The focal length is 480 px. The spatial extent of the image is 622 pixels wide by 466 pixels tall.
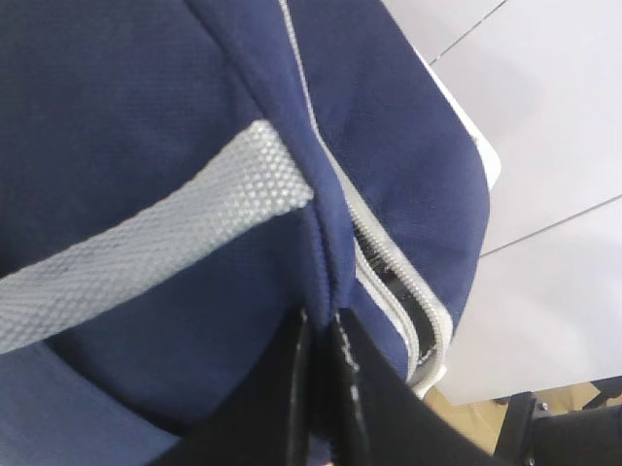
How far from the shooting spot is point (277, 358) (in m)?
0.10

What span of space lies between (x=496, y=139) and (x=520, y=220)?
161mm

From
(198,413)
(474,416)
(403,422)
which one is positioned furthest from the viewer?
(474,416)

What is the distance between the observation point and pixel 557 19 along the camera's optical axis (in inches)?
29.13

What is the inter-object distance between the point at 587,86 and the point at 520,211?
0.24 meters

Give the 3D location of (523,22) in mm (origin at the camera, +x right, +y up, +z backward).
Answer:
(342, 314, -778)

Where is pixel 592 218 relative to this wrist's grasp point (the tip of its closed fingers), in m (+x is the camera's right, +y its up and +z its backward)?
(0.483, 0.033, -0.714)

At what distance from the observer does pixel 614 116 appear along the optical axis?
74.7 cm

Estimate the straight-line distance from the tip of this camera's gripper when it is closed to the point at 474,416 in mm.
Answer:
2092

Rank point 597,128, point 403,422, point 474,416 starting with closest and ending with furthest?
1. point 403,422
2. point 597,128
3. point 474,416

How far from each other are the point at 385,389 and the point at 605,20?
80.5 cm

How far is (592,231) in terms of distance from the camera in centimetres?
84.1

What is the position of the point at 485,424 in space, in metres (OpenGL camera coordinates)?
(0.699, -0.832, -1.934)

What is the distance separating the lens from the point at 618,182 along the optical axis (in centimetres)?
78.0

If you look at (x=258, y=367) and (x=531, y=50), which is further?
(x=531, y=50)

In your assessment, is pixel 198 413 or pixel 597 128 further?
pixel 597 128

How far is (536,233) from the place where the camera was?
902 millimetres

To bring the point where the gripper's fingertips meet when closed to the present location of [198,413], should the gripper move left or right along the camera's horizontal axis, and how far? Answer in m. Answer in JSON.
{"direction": "left", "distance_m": 0.034}

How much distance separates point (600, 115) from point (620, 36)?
4.69 inches

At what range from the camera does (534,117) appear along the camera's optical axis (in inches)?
32.49

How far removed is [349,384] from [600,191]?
85.6 centimetres

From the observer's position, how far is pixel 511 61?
0.81 m

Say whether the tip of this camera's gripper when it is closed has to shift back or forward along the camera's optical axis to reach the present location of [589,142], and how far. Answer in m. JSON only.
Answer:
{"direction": "forward", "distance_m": 0.665}

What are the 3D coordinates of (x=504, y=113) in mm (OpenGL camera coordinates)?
(343, 185, -852)

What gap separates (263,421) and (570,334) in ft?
3.43

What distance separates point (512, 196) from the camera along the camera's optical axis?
89.6cm
